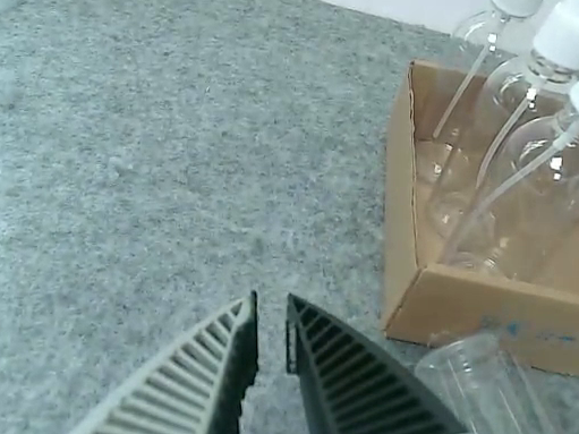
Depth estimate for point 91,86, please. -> 37 cm
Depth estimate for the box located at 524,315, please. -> 24 cm
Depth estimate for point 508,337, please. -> 25 cm
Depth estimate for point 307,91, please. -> 39 cm
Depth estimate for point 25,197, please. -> 30 cm
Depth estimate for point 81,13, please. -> 42 cm
